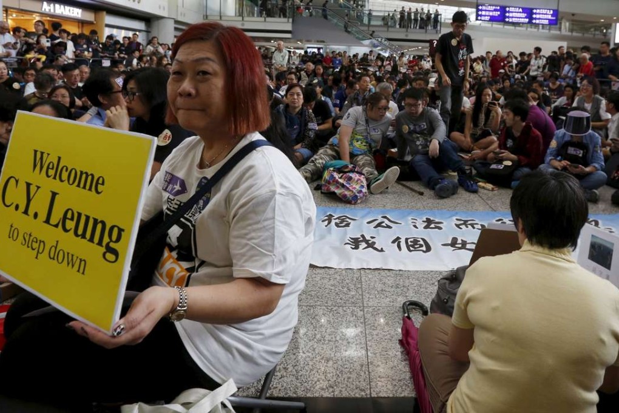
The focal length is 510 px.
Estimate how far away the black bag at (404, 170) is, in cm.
544.1
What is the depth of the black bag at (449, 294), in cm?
225.4
